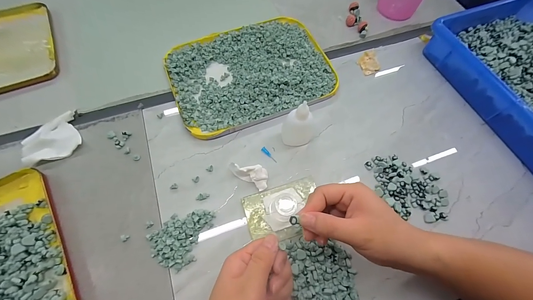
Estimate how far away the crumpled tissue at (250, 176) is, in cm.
32.5
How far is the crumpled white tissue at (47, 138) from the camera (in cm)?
33.8
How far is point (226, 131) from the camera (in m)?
0.39
